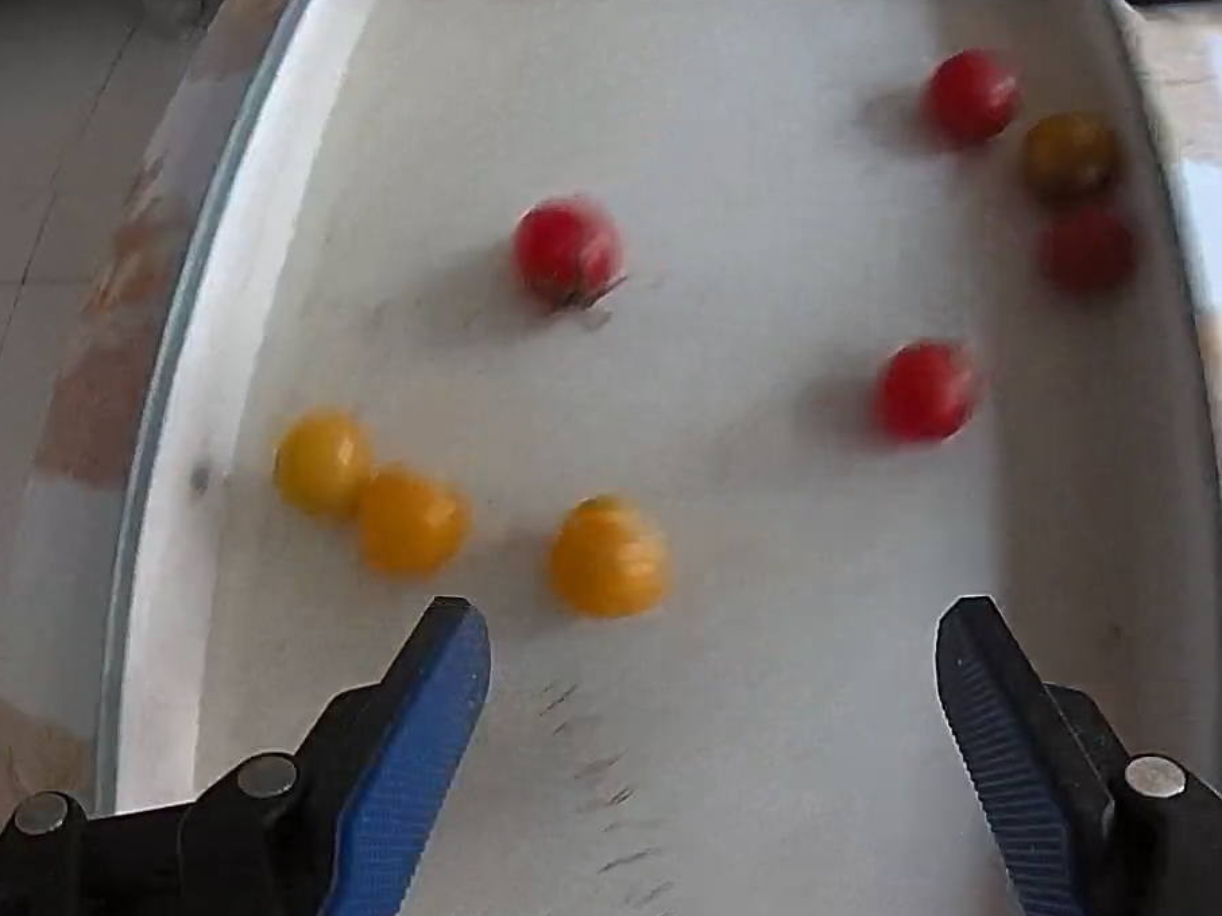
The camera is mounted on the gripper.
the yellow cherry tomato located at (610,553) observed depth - 14.5cm
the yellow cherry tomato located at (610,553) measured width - 2.1cm
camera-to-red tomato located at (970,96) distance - 18.4cm
